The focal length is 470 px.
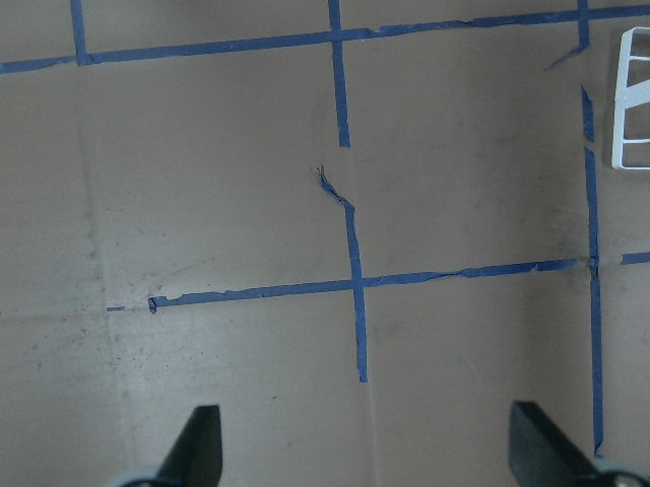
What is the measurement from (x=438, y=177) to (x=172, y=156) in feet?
0.848

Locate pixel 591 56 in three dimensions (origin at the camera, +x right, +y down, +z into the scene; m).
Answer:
(0.250, -0.177, 0.449)

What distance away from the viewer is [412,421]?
18.98 inches

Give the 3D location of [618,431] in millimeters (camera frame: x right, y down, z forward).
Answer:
(299, 199, 486)

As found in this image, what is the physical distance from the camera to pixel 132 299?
46.5 centimetres

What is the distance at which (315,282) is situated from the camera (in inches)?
18.38

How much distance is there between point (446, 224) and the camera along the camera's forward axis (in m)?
0.463

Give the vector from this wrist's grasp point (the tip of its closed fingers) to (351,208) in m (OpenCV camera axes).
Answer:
(0.010, -0.092, 0.300)

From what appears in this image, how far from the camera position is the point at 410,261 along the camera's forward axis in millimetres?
466

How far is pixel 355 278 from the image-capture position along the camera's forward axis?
46.7 cm

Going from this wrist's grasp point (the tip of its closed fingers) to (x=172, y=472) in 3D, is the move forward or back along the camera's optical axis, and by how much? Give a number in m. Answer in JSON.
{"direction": "back", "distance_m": 0.051}

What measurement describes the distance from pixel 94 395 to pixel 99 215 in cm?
18.2

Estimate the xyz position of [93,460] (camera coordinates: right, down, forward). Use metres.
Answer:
(-0.244, 0.226, 0.481)

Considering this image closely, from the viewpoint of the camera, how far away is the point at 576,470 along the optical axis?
0.109 m

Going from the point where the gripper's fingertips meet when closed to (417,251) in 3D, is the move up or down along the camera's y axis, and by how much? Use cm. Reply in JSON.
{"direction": "up", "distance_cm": 5.0}

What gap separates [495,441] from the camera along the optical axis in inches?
19.11

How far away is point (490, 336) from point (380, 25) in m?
0.323

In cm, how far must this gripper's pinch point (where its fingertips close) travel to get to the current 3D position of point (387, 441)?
35.9

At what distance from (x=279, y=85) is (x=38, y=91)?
0.755 feet

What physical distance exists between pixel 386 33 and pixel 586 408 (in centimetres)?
42.8

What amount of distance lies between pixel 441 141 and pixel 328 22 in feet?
0.510

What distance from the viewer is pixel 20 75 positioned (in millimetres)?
443
